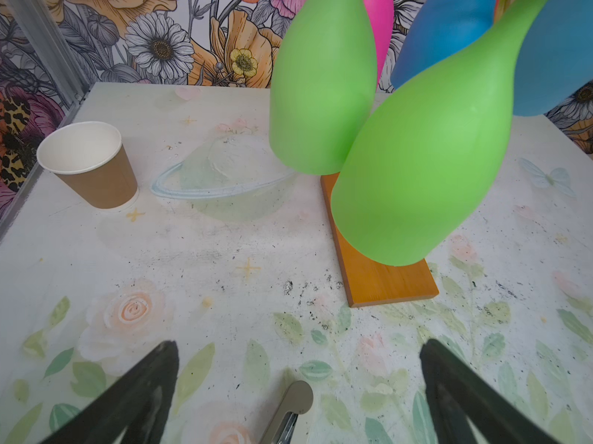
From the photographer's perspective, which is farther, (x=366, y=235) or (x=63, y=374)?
(x=63, y=374)

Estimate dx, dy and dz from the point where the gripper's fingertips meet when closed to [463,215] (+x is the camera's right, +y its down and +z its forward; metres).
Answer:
(0.085, -0.051, 0.032)

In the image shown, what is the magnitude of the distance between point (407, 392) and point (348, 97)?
29.7cm

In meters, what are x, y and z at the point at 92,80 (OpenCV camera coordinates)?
(-0.453, -0.294, 0.553)

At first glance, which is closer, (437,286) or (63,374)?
(63,374)

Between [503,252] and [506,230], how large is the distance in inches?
1.94

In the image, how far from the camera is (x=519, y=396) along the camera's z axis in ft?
0.961

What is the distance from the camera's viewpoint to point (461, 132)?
10.4cm

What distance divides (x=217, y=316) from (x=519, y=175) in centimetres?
62.1

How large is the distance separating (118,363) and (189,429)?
3.94 inches

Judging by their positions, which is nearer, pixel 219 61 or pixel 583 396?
pixel 583 396

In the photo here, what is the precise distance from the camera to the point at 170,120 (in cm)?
48.8

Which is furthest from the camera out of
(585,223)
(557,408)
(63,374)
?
(585,223)

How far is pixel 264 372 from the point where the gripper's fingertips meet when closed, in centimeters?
21.7

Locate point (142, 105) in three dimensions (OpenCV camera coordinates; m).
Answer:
(-0.310, -0.220, 0.503)

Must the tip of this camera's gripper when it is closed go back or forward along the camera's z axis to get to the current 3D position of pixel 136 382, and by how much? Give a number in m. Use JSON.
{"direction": "back", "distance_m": 0.024}

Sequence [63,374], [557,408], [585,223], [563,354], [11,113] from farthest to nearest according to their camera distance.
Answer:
[585,223] → [11,113] → [563,354] → [557,408] → [63,374]

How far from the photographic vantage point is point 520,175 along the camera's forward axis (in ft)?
1.660

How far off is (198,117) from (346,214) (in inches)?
17.91

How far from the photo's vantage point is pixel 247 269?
13.48 inches

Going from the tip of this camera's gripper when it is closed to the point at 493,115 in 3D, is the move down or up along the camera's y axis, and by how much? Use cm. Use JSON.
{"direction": "up", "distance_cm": 8.9}

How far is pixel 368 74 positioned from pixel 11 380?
419 mm

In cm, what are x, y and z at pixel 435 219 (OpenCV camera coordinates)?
(7.2, -0.1, 12.8)

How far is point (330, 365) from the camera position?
29.1cm

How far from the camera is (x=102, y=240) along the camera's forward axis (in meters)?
0.344

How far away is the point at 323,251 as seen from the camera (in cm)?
36.7

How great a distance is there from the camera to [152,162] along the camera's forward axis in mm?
427
